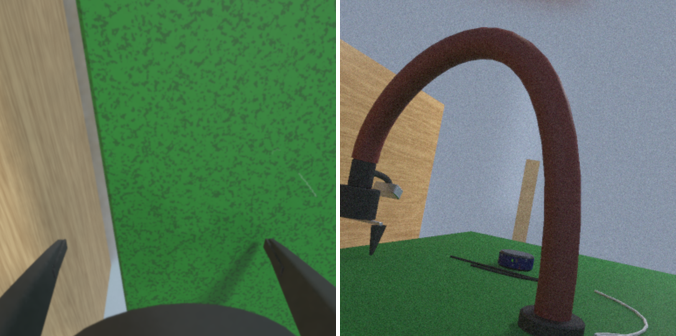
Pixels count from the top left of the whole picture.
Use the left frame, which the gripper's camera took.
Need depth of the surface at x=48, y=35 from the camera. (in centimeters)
65.6 centimeters
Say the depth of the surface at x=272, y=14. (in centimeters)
10.5 centimeters
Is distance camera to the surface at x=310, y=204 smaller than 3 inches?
Nope
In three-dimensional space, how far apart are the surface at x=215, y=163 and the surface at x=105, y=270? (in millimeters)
1166 millimeters
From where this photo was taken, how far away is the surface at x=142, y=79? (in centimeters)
11.1 centimeters
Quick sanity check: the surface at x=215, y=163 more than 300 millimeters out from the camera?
Nope
